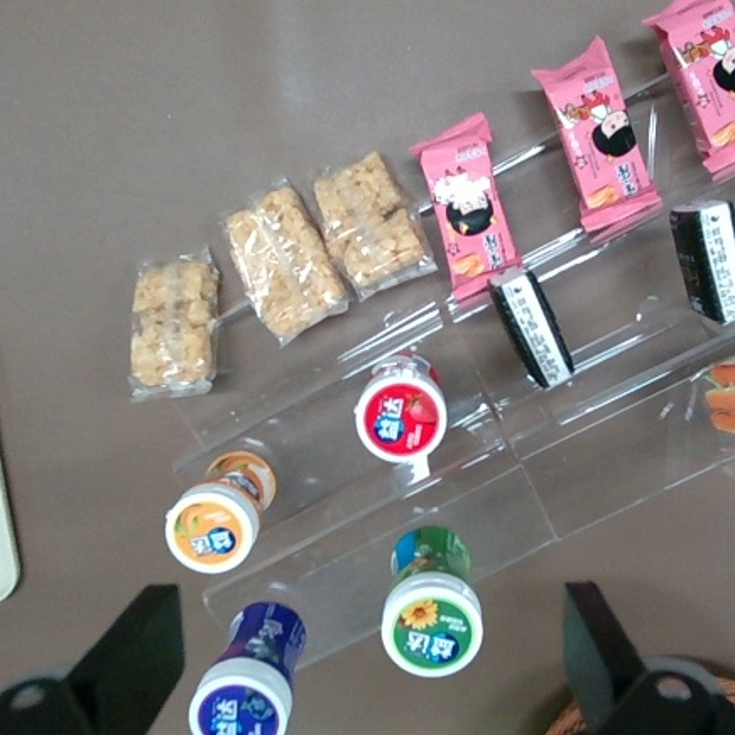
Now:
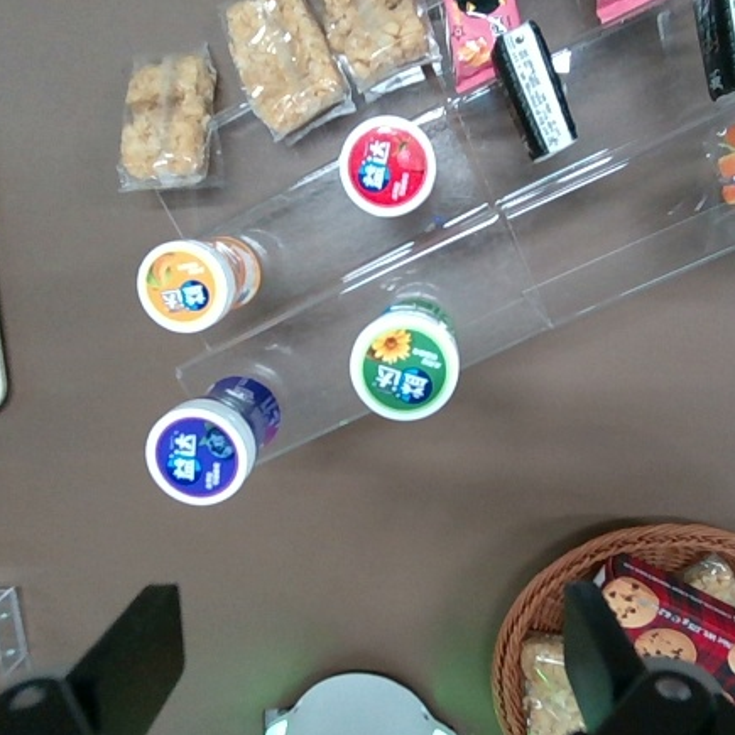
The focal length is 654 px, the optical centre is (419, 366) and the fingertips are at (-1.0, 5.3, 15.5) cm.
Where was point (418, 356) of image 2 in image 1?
[445, 622]
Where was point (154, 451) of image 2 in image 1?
[197, 715]
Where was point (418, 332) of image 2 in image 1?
[444, 601]
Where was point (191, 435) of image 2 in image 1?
[233, 700]
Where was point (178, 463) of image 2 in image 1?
[220, 726]
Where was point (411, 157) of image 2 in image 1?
[423, 411]
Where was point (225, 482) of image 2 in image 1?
out of view
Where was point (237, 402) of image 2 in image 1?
[269, 645]
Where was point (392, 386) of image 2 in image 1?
[422, 649]
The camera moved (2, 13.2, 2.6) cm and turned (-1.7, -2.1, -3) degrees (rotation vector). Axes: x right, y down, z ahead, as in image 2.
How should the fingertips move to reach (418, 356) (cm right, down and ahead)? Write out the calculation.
Match in image 1: (445, 622)
Lens distortion: small
With the camera's turn undone = (445, 622) rotated by (1.7, 2.1, 3) degrees = (456, 602)
Parallax in y = 602 - 356 = 246 px
Pixels from centre = 602 - 366 = 236 px
Depth = (focal length * move down - pixels from centre * move ahead) / parallax = (654 * 13.2 - 236 * 2.6) / 246 = (8632.8 - 613.6) / 246 = 8019.2 / 246 = 32.6 cm
Right of the camera = (x - centre x) * depth / focal length = (418 - 419) * 32.6 / 654 = 0.0 cm
Down from the camera = (y - centre y) * depth / focal length = (356 - 366) * 32.6 / 654 = -0.5 cm
From the fingertips = (right, down, depth) - fingertips = (0.0, -0.5, 32.6) - (-1.0, 5.3, 15.5) = (1.0, -5.8, 17.1) cm
If I closed now, would that point be between the fingertips? no
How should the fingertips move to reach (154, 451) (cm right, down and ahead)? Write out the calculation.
Match in image 1: (197, 715)
Lens distortion: small
With the camera's turn undone = (197, 715) rotated by (1.7, 2.1, 3) degrees = (210, 675)
Parallax in y = 675 - 451 = 224 px
Pixels from centre = 675 - 366 = 309 px
Depth = (focal length * move down - pixels from centre * move ahead) / parallax = (654 * 13.2 - 309 * 2.6) / 224 = (8632.8 - 803.4) / 224 = 7829.4 / 224 = 35.0 cm
Right of the camera = (x - centre x) * depth / focal length = (154 - 419) * 35.0 / 654 = -14.2 cm
Down from the camera = (y - centre y) * depth / focal length = (451 - 366) * 35.0 / 654 = 4.5 cm
From the fingertips = (right, down, depth) - fingertips = (-14.2, 4.5, 35.0) - (-1.0, 5.3, 15.5) = (-13.2, -0.8, 19.5) cm
If I closed now, would that point be between the fingertips? no
